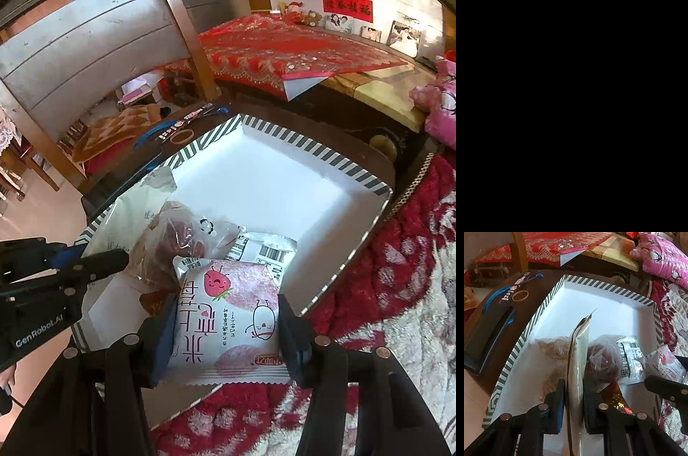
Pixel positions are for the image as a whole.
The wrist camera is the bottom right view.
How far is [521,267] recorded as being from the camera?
0.309 m

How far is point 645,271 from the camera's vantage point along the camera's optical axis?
0.389 meters

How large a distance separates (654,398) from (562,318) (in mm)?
214

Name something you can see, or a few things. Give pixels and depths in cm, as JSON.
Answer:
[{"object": "white striped-rim cardboard box", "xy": [594, 285], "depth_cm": 26.4}, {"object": "flat beige foil pouch", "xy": [577, 375], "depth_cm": 9.8}]

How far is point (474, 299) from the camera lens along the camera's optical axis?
49.4 centimetres

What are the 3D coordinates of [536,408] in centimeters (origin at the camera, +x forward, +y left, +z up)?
(7.5, 2.7, -4.4)

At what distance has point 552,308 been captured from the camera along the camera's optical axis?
0.240 meters

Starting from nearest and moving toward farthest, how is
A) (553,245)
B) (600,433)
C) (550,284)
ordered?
(600,433) < (550,284) < (553,245)

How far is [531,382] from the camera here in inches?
6.71

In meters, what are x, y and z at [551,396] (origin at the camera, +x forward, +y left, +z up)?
(0.091, 0.019, -0.042)

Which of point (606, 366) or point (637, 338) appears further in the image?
point (637, 338)

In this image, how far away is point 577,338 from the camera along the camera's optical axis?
0.358 feet

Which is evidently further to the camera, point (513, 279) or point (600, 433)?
point (513, 279)

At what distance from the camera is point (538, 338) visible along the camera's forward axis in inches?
8.20

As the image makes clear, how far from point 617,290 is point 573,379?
0.789ft

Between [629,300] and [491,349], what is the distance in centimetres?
30.7

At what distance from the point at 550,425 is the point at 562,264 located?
592 millimetres

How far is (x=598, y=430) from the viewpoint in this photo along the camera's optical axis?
63mm
